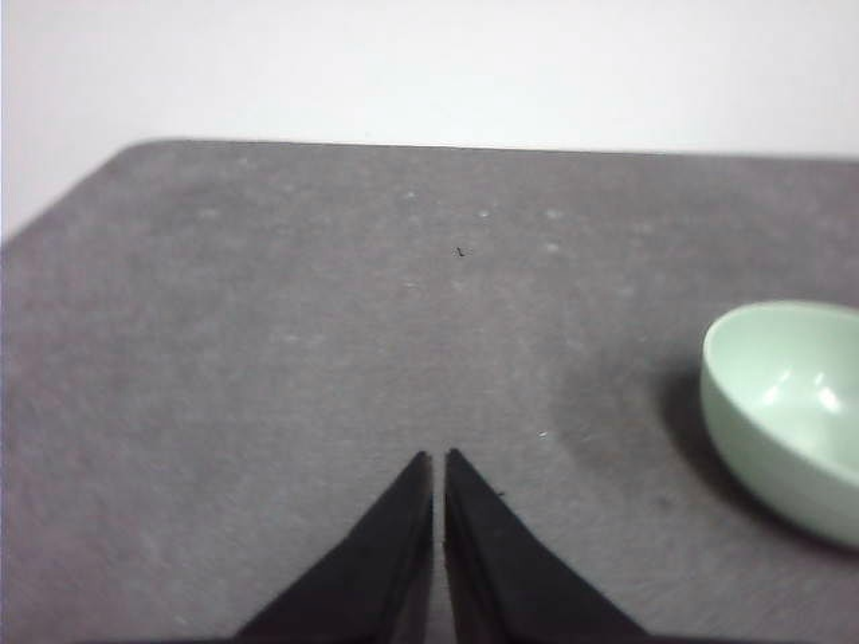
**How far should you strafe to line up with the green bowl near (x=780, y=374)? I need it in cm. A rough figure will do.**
right 18

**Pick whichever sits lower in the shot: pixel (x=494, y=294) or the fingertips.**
the fingertips

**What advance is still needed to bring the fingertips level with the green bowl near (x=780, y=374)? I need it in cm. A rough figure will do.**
18

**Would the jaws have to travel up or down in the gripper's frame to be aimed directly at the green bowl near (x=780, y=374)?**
down

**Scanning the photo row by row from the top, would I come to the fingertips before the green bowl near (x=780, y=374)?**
no

